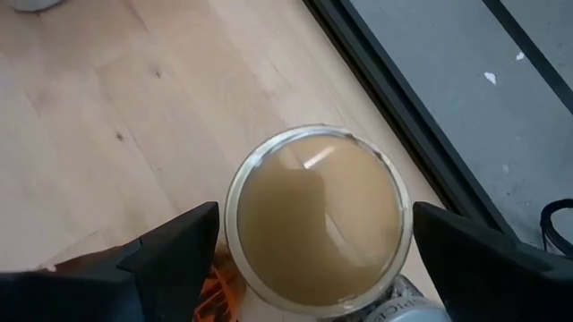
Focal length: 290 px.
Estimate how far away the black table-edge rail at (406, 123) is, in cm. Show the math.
True size ≈ 2.6 cm
Edge pixels: (394, 132), (426, 109)
Size in pixels = √((426 − 394)² + (132 − 109)²) = 39 px
Depth = focal length × true size ÷ size in pixels = 290 × 2.6 ÷ 39 = 19.3 cm
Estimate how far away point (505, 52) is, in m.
0.907
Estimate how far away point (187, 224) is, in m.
0.082
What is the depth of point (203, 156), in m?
0.197
